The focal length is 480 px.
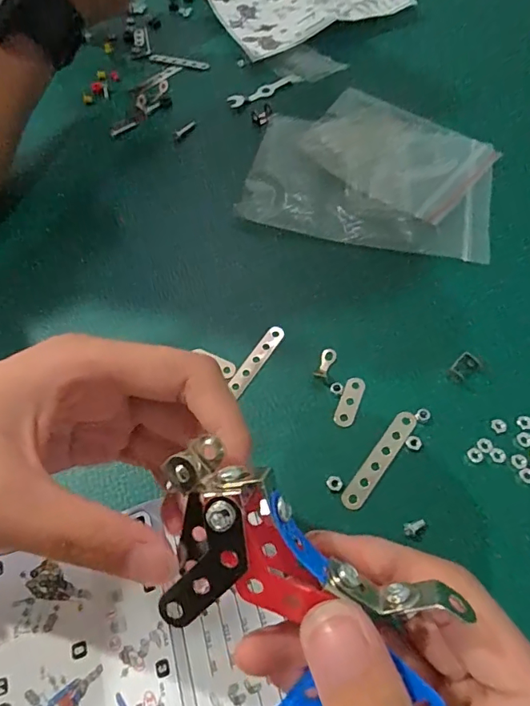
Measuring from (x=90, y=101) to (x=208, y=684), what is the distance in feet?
1.397

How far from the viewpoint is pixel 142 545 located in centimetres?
13.6

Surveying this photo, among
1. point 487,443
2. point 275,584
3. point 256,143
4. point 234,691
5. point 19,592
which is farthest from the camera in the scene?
point 256,143

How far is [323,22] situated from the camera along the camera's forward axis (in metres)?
0.428

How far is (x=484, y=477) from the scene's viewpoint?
0.759ft

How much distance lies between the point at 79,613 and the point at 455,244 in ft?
0.934

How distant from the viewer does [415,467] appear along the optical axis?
236 mm

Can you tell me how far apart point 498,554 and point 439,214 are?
0.204 m

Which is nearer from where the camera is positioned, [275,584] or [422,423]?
[275,584]

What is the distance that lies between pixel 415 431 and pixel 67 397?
0.560 ft

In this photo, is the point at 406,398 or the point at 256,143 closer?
the point at 406,398

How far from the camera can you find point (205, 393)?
0.149m

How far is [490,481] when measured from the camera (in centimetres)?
23.0

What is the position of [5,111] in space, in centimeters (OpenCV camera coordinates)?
(-17.4, -16.2, 32.2)

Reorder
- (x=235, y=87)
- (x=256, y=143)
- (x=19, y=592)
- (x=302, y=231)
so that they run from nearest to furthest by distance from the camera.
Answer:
(x=19, y=592)
(x=302, y=231)
(x=256, y=143)
(x=235, y=87)

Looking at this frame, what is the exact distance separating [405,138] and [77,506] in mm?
322

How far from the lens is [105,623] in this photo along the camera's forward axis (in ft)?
0.674

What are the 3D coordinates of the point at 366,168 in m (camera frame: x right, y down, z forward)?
(0.069, -0.126, 0.327)

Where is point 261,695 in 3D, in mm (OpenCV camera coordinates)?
(-1, 134, 188)

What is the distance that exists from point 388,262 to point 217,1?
0.339 metres

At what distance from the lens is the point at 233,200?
0.329 meters

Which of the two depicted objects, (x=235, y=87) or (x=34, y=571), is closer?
(x=34, y=571)

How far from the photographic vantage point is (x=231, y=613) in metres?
0.203
